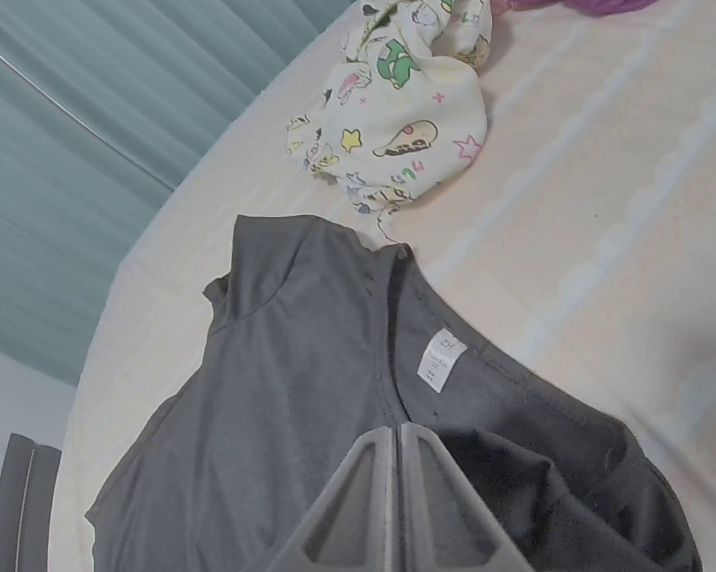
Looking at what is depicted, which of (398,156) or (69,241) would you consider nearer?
(398,156)

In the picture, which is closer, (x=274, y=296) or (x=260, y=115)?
(x=274, y=296)

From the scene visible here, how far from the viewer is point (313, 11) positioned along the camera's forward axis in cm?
125.7

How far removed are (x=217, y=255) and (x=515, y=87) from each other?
0.456 meters

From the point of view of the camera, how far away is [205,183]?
2.873 feet

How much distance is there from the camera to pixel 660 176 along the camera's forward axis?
0.143 meters

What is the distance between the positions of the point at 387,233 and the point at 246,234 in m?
0.200

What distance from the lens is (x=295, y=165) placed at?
48.1 centimetres

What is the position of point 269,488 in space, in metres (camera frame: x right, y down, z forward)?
(-0.060, 0.135, 0.216)

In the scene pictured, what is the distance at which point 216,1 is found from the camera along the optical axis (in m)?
1.110

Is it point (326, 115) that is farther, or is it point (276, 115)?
point (276, 115)

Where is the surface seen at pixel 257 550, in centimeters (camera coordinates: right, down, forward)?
(-6.7, 17.1, 19.4)

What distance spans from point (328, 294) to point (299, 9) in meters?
1.550

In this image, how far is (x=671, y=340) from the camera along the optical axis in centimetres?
11.5

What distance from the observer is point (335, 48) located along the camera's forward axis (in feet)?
2.416

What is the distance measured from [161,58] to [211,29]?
245 mm

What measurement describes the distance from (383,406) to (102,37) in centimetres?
172.9

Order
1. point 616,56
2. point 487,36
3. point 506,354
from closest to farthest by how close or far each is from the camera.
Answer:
point 506,354, point 616,56, point 487,36

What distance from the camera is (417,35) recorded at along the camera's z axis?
23.1 centimetres

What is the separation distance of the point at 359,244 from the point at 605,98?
208 millimetres

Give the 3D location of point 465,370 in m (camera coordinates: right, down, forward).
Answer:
(0.055, 0.045, 0.176)

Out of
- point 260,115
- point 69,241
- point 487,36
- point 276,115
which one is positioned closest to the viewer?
point 487,36

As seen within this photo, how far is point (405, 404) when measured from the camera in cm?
19.2
